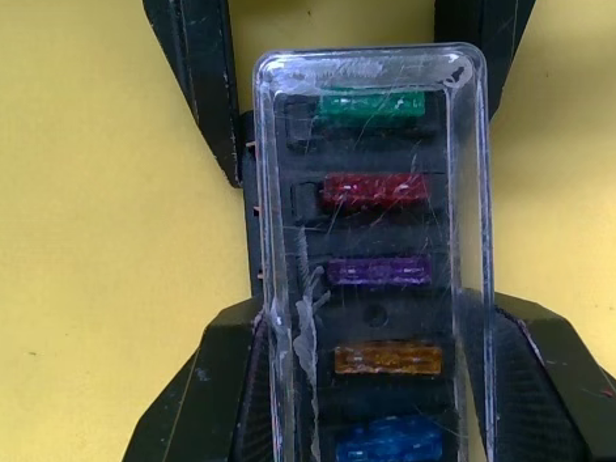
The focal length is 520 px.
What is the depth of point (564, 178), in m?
0.122
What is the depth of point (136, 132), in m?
0.121
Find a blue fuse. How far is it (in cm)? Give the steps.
Pixel: (395, 439)
Opposite edges: (336, 448), (441, 435)
Size in pixels = sqrt((441 - 336)^2 + (448 - 435)^2) = 106 px
Real size ≈ 1.9 cm
Depth = focal length * real size / size in pixels = 520 * 1.9 / 106 = 9.3 cm
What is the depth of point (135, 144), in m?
0.121
